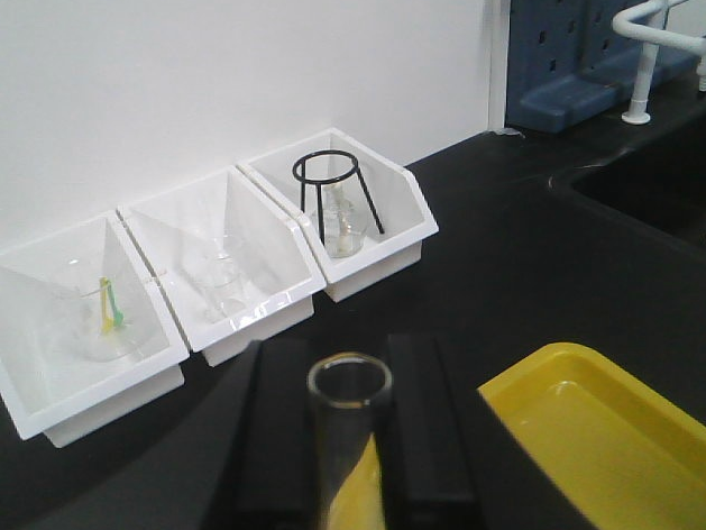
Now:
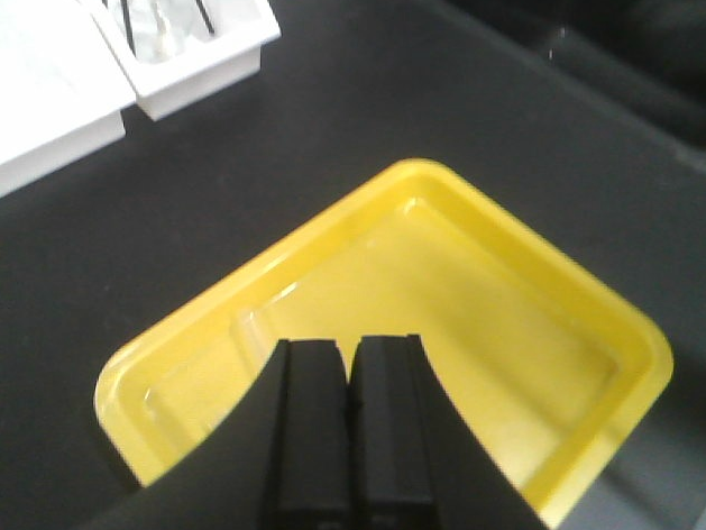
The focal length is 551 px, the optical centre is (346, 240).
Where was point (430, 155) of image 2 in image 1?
[579, 339]
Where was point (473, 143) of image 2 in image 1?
[623, 328]
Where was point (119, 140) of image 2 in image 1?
[308, 318]
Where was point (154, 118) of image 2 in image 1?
[336, 300]
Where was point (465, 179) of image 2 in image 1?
[617, 362]
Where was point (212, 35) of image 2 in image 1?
[383, 235]
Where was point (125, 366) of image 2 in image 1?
hidden
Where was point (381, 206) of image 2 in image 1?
[532, 384]
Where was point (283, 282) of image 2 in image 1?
hidden
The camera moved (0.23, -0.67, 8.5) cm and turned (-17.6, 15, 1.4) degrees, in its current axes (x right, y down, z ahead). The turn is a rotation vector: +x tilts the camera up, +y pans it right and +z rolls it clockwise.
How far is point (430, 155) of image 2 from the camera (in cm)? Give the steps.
Match in image 1: (579, 339)
Lens distortion: small
Without the rotation = (579, 339) rotated by (17.6, -15, -1.4) degrees = (421, 163)
Shift in x = 421 − 430 = -9 px, too small to triangulate
Depth by eye ≈ 53.5 cm
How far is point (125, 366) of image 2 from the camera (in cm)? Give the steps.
Match in image 1: hidden, so can't triangulate
Depth by eye ≈ 36.5 cm
